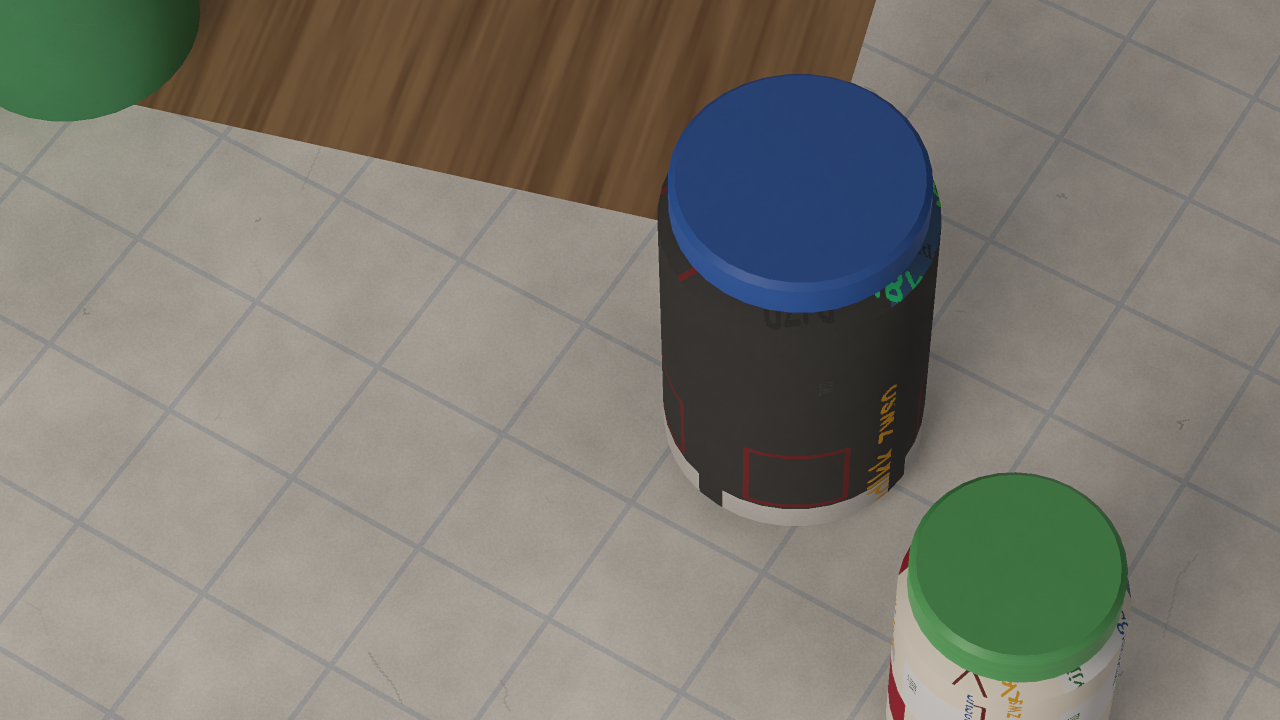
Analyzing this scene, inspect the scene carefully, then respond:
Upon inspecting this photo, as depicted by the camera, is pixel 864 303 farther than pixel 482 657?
No

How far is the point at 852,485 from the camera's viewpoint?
1.080 metres

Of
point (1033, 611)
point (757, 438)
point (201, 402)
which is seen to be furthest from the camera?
point (201, 402)

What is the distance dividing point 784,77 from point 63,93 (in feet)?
0.946

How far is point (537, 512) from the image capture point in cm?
110.7

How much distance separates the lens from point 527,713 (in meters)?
1.069

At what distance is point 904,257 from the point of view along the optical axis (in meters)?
0.994

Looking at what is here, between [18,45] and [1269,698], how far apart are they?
468 mm

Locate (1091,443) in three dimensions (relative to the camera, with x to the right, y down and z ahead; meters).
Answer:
(0.147, 0.027, 1.116)

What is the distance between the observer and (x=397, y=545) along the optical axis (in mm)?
1102

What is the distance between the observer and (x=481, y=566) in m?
1.097

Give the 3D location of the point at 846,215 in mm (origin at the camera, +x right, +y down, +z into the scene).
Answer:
(60, -42, 995)

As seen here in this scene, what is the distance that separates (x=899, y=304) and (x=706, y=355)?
0.063 meters

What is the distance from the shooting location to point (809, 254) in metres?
0.989

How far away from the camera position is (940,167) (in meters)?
1.175

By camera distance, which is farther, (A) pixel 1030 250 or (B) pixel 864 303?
(A) pixel 1030 250

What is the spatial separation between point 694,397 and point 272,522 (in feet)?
0.495
